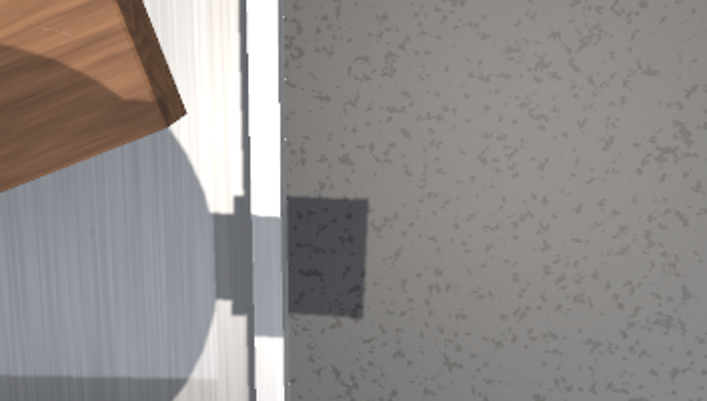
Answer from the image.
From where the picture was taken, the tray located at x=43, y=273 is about 10 inches away.
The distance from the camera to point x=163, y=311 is 10 inches.
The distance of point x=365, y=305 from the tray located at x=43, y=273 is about 3 inches.
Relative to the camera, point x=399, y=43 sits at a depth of 10 inches.
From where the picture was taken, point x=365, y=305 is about 10 inches away.
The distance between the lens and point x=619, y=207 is 10 inches.
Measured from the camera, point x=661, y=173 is 10 inches away.
